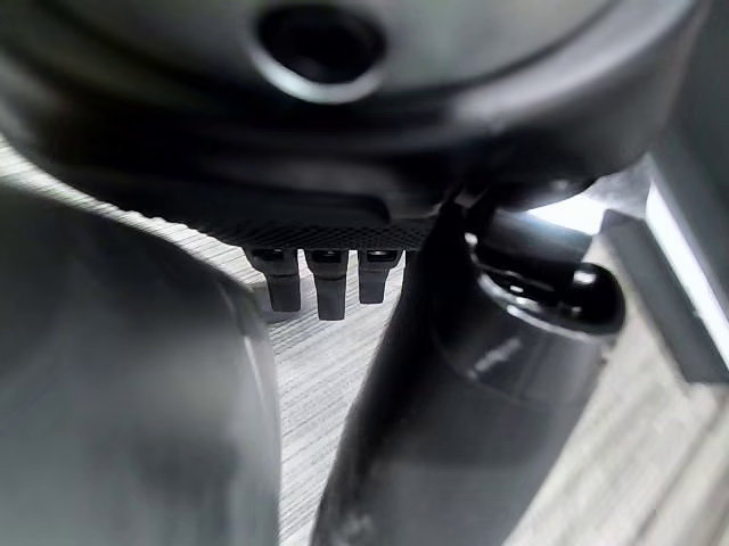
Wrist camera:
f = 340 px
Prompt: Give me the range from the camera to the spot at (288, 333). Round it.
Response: 55 centimetres

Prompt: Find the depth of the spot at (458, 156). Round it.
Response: 6 centimetres

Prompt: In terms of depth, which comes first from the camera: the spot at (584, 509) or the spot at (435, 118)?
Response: the spot at (435, 118)

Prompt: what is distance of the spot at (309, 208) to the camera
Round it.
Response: 7 centimetres

